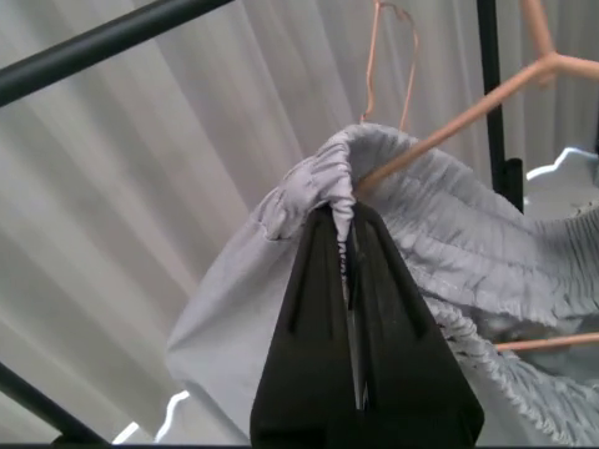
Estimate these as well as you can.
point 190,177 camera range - 1.05 m.
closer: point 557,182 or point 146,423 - Point 146,423.
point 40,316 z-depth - 1.03 m.
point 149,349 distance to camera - 1.25 m.
